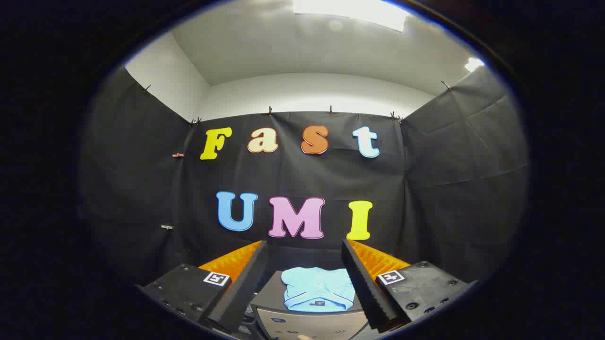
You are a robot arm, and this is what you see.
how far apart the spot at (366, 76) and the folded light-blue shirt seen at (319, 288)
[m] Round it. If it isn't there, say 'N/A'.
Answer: 2.4
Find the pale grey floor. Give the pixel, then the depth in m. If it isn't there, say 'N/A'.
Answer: N/A
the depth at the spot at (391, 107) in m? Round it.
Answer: 1.4
